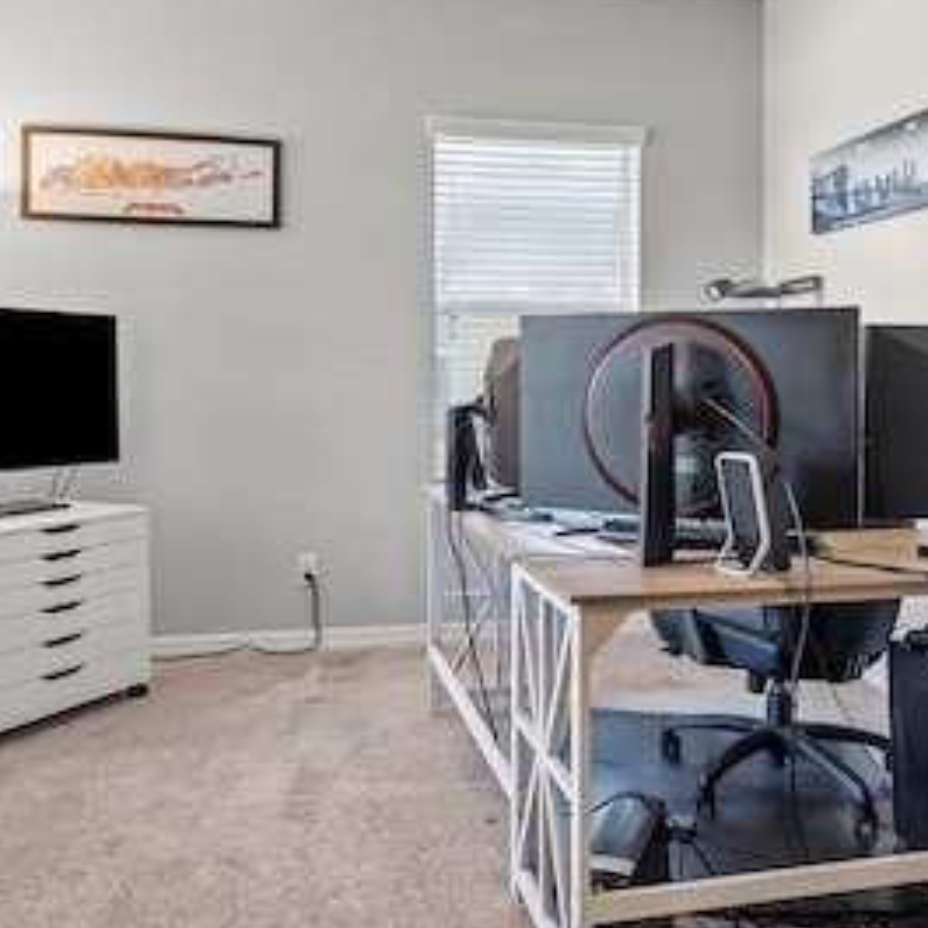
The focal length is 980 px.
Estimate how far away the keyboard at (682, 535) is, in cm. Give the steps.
Edge pixels: (593, 533), (725, 535)
Actual span ≈ 26.5 cm
Span in pixels = sqrt((725 - 593)^2 + (535 - 533)^2) = 132 px
Depth = focal length * actual span / span in pixels = 980 * 26.5 / 132 = 196.7 cm
